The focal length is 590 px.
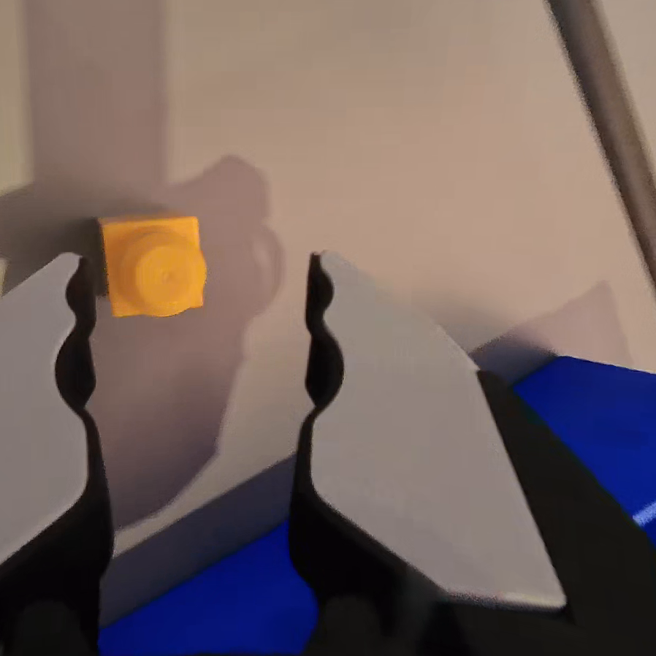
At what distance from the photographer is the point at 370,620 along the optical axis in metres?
0.06

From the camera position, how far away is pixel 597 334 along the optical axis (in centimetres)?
32.8

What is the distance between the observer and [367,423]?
88mm

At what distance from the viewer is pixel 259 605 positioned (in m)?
0.23

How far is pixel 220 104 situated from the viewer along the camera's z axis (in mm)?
220
